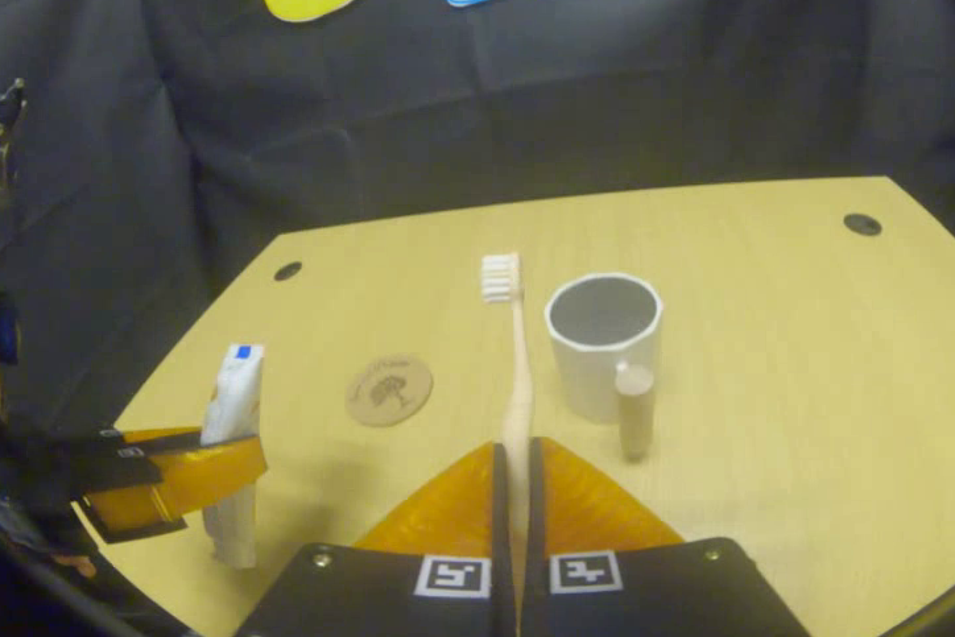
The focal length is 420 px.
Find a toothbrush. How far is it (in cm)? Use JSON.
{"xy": [497, 278], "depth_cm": 19.0}
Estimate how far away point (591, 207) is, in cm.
59.3
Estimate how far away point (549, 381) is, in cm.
34.4
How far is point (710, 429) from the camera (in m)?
0.261
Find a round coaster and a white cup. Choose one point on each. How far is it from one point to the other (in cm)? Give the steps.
Round coaster: pixel (392, 387), depth ≈ 37.0 cm
White cup: pixel (603, 311), depth ≈ 31.5 cm
Gap in the image plane ≈ 20.2 cm
Depth gap = 37.0 - 31.5 = 5.5 cm
Distance = sqrt(gap in the image plane^2 + depth gap^2) = sqrt(20.2^2 + 5.5^2) = 20.9 cm
